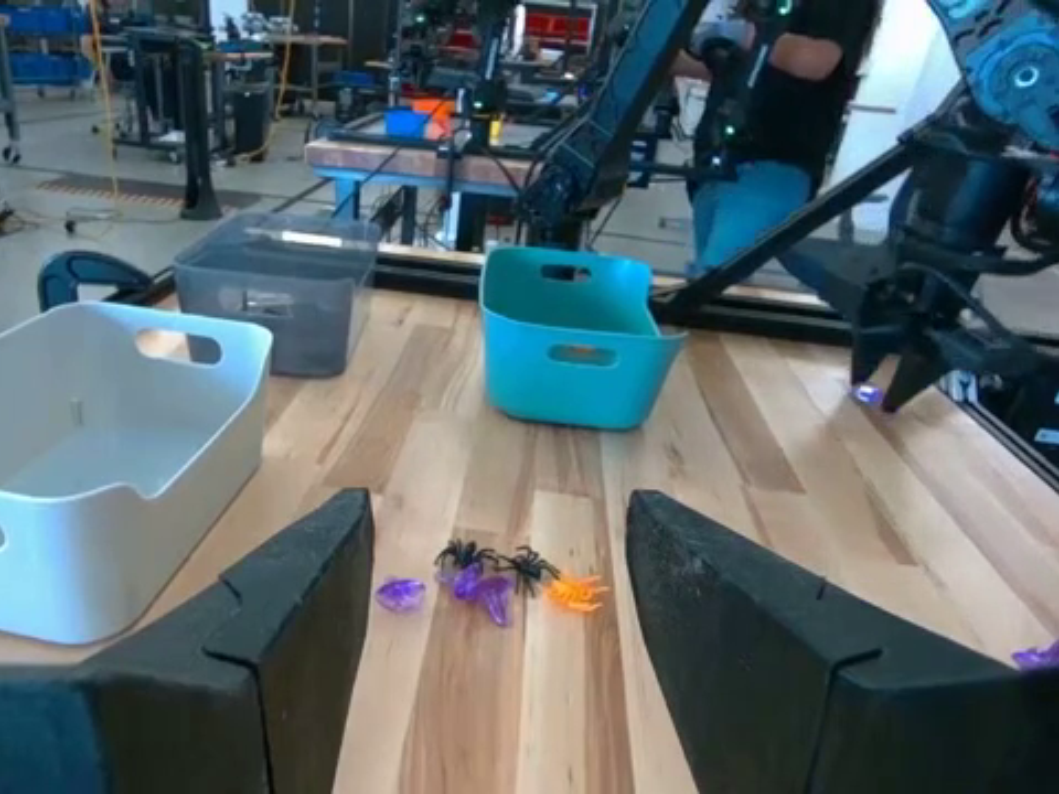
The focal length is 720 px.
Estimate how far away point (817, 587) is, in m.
0.074
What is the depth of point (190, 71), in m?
4.121
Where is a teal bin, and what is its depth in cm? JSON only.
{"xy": [561, 342], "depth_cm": 47.2}
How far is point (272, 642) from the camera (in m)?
0.062
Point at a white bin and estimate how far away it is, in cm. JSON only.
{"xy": [31, 475], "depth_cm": 40.6}
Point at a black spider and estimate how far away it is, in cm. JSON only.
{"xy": [528, 563], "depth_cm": 37.3}
